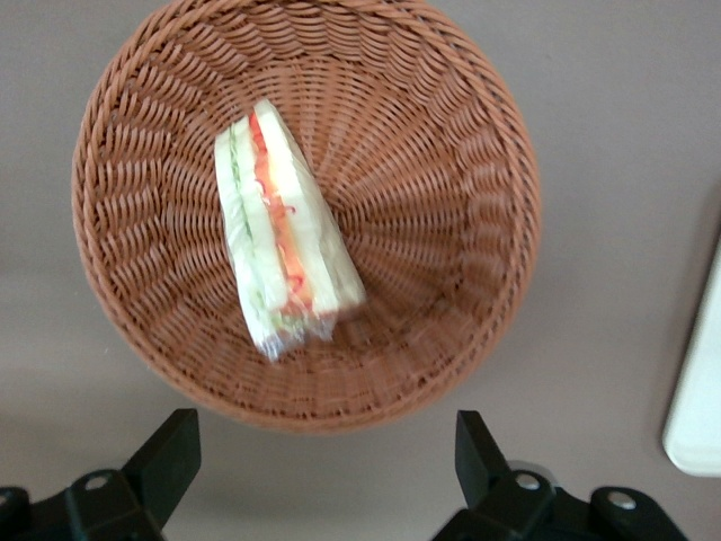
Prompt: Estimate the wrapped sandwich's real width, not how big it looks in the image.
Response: It's about 59 millimeters across.

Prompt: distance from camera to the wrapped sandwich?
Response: That's 219 millimeters.

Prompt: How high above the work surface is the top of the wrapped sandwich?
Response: It reaches 130 millimeters.

